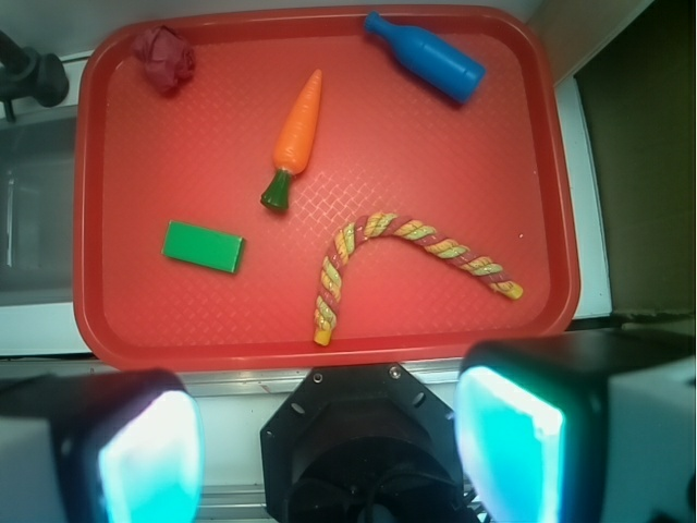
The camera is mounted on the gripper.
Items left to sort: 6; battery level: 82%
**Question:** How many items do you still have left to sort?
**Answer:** 6 items

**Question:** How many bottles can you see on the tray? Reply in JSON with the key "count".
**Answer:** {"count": 1}

**Question:** How far off is the crumpled red ball at pixel column 163, row 58 from whoever took this picture? Tell me briefly.
**Answer:** About 287 millimetres.

**Question:** What distance is the toy carrot at pixel column 295, row 135 from the camera at? Tell me briefly.
**Answer:** Depth: 291 millimetres.

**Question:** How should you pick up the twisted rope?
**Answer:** Grip it near the middle of its bend and lift slowly, since the ends may swing or droop.

**Question:** How far does the camera sit from point column 35, row 299? Answer in a sentence.
**Answer:** It's about 305 millimetres away.

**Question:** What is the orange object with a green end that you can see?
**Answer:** It looks like a toy carrot.

